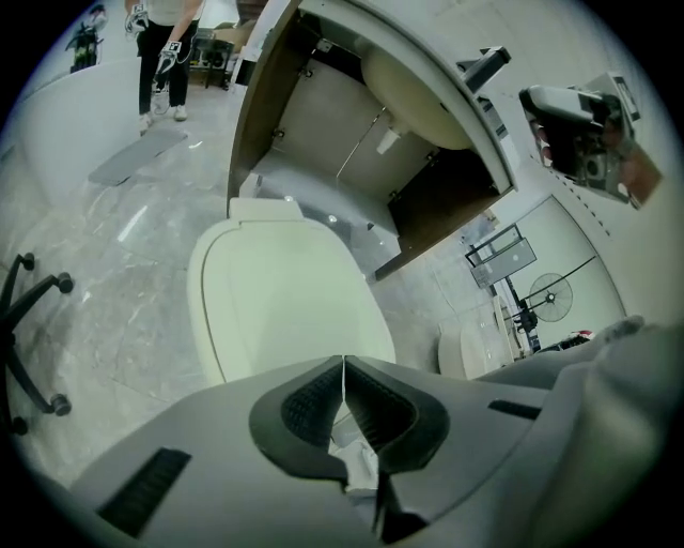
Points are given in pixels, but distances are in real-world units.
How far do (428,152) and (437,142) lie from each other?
0.396 meters

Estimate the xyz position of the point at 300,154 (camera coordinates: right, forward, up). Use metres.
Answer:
(-0.200, 0.674, 0.597)

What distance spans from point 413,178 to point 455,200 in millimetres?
362

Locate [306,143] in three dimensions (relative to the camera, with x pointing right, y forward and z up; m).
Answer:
(-0.168, 0.635, 0.628)

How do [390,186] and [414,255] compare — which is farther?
[390,186]

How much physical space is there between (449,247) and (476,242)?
2.093m

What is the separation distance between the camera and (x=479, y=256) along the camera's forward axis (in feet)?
9.724

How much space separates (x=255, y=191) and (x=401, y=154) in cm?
77.5

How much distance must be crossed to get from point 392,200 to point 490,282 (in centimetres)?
238.5

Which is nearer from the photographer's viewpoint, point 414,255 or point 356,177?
point 414,255

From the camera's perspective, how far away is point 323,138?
62.0cm

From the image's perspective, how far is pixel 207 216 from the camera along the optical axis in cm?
53.8

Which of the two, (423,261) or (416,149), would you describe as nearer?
(416,149)

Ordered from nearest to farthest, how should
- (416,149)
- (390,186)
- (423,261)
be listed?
(416,149) → (390,186) → (423,261)

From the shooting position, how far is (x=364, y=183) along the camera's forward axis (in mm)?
837

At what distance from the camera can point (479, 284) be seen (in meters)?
2.173

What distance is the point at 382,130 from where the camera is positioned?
0.589 m

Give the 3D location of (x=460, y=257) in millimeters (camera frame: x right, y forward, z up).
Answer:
(1950, 2290, 296)

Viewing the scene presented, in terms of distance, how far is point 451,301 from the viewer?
4.312ft

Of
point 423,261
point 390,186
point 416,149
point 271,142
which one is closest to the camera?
point 271,142

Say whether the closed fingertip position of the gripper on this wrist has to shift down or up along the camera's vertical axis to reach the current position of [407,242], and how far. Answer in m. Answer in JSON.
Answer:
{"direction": "up", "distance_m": 0.215}

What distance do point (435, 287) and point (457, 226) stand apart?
84.7 cm

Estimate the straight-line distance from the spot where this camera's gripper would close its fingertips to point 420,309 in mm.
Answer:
1034

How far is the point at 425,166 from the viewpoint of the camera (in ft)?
2.380

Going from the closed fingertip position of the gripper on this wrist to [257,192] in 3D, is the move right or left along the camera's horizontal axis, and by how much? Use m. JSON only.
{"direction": "left", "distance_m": 0.440}

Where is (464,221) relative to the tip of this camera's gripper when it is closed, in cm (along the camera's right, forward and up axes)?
(45.8, 39.7, 26.0)

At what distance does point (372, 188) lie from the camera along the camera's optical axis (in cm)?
86.9
